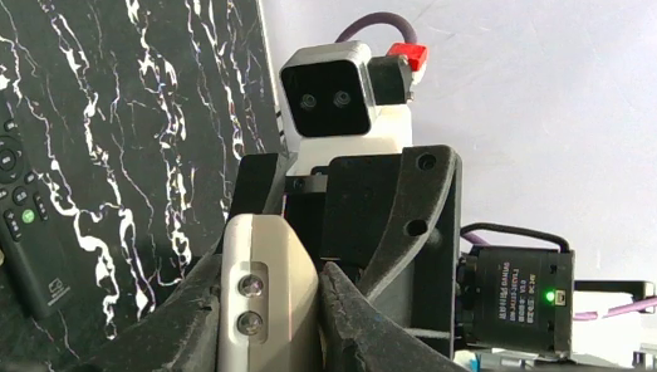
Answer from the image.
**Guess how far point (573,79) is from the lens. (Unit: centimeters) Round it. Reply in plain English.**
The camera sees point (573,79) at a depth of 68 centimeters.

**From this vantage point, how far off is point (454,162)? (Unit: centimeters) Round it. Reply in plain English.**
Point (454,162) appears at a camera distance of 23 centimeters.

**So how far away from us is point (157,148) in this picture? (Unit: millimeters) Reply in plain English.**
Measured from the camera, point (157,148) is 492 millimeters away.

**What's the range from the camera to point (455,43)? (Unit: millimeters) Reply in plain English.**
Point (455,43) has a depth from the camera of 702 millimeters.

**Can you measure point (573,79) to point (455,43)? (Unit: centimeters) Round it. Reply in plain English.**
The Euclidean distance from point (573,79) to point (455,43) measures 15 centimeters.

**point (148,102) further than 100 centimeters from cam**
No

